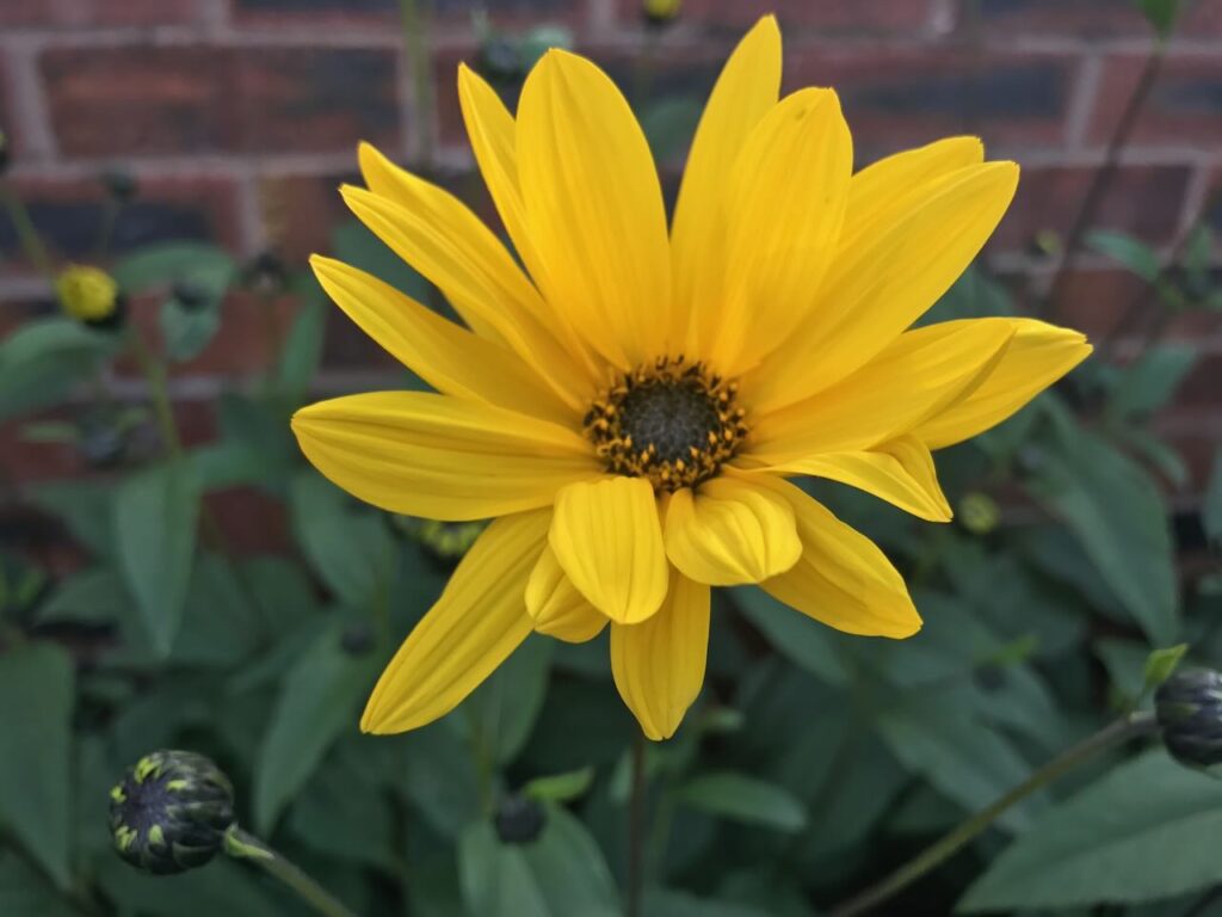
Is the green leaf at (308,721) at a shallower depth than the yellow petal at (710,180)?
no
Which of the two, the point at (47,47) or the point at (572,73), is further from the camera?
the point at (47,47)
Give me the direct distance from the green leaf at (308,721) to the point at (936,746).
about 117 mm
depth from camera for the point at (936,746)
about 317 mm
